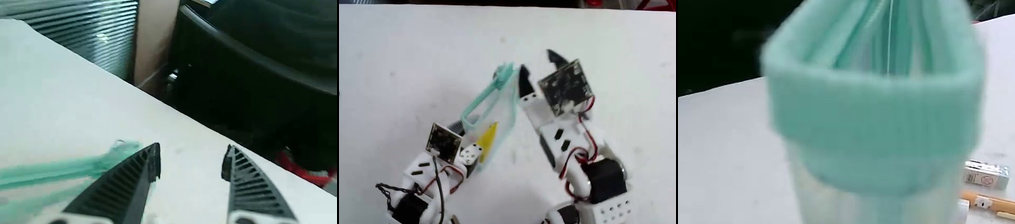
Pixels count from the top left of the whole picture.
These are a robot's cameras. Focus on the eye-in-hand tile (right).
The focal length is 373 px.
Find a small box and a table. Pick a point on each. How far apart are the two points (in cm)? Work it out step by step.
Small box: at (985, 175), depth ≈ 32.3 cm
Table: at (681, 177), depth ≈ 33.9 cm
Offset across the image ≈ 26.9 cm
Depth offset = 33.9 - 32.3 = 1.6 cm
Distance = √(offset across the image² + depth offset²) = √(26.9² + 1.6²) = 26.9 cm
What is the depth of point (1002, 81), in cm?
46.9
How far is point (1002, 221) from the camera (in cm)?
30.0
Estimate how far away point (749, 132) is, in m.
0.386
